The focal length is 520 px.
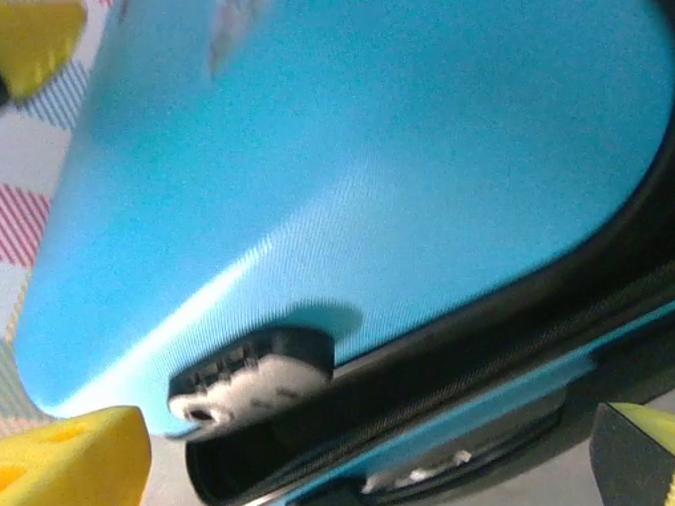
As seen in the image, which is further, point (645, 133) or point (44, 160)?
point (44, 160)

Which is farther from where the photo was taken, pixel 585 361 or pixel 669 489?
pixel 585 361

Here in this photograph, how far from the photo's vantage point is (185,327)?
177 mm

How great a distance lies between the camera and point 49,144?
2.156ft

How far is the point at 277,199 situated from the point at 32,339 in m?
0.161

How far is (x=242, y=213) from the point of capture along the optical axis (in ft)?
0.484

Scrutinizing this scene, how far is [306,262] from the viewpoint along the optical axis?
0.149 meters

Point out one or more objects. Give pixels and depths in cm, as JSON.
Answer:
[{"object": "lock", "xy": [255, 373], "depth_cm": 17.2}]

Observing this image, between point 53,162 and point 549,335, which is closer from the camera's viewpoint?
point 549,335

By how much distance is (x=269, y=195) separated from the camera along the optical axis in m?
0.141

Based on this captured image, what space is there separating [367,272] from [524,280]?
1.76 inches

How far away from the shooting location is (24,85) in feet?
0.961

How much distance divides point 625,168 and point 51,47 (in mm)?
305

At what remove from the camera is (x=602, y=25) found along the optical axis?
121mm

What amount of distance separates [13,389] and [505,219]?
2.279 feet

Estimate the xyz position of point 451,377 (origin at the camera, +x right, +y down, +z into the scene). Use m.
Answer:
(0.040, 0.043, 0.181)

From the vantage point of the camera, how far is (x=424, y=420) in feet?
0.639

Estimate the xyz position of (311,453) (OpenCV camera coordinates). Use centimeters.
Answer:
(-1.1, 8.8, 23.3)
